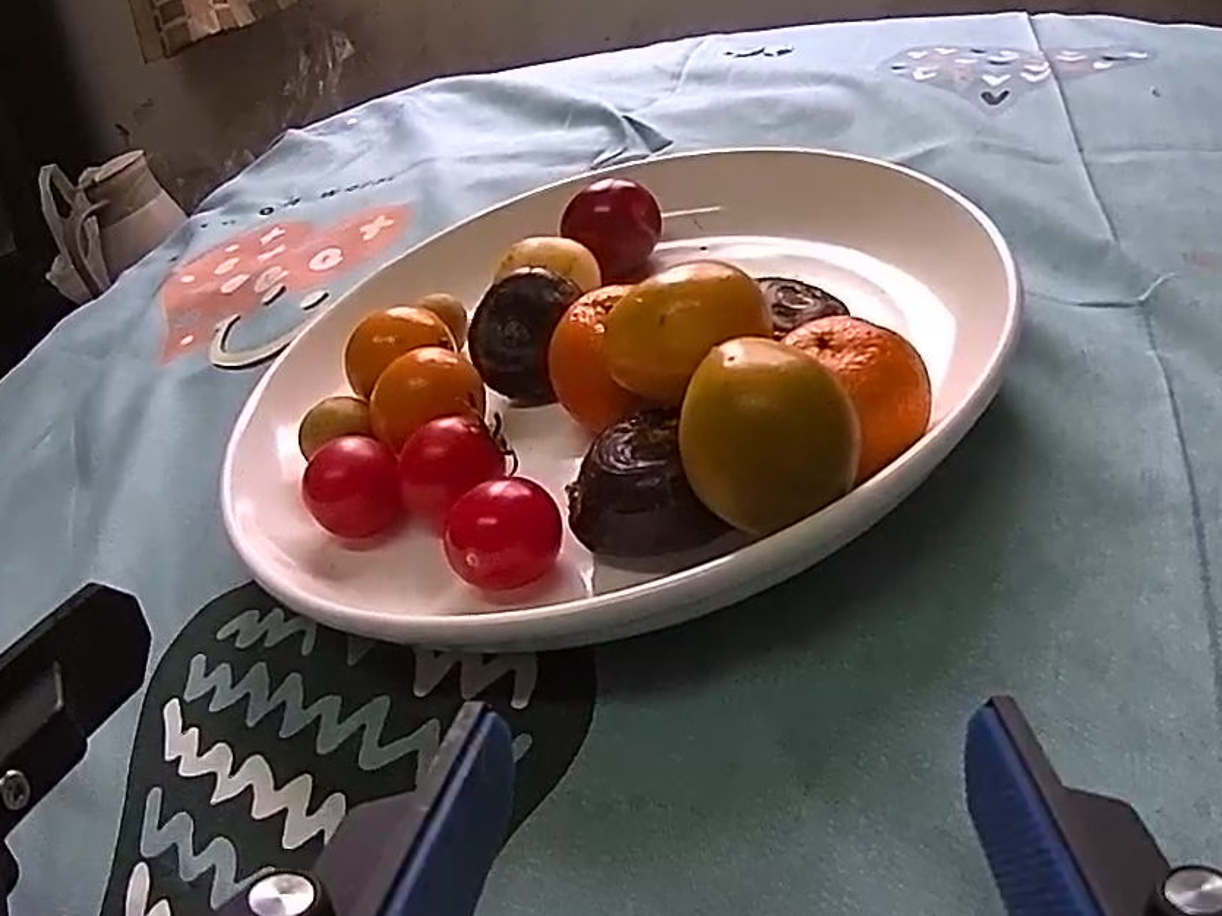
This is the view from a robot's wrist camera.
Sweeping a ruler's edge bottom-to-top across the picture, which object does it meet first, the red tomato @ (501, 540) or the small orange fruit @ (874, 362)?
the red tomato
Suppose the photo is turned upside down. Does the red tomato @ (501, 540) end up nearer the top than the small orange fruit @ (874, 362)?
yes
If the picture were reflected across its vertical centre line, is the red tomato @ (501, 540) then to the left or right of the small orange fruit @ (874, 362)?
right
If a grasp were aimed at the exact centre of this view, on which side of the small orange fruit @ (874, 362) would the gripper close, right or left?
left
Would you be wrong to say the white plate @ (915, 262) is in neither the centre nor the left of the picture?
no
